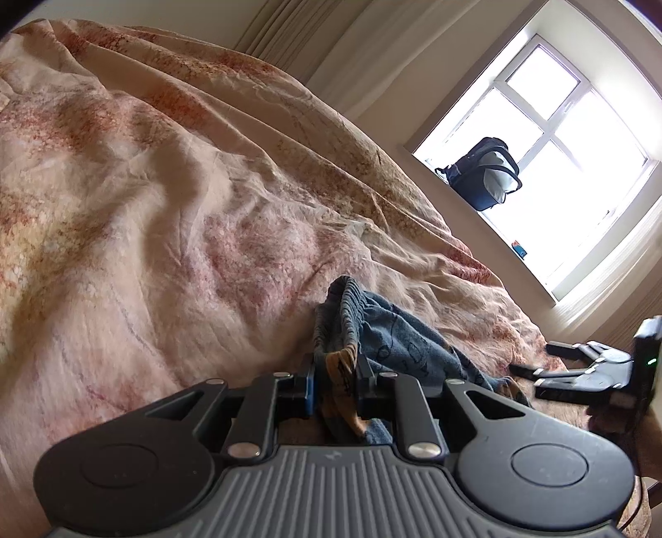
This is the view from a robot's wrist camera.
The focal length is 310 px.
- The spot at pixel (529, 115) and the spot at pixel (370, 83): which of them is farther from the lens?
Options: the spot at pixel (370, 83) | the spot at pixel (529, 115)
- the spot at pixel (529, 115)
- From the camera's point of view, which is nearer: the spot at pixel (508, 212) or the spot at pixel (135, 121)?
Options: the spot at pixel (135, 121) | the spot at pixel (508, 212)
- the spot at pixel (135, 121)
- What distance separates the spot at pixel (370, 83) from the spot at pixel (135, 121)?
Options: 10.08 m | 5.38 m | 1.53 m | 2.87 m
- 1.53 m
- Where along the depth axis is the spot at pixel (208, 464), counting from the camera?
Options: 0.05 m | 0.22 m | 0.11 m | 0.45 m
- 0.05 m
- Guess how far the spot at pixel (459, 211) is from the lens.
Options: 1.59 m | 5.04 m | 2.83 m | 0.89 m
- 1.59 m
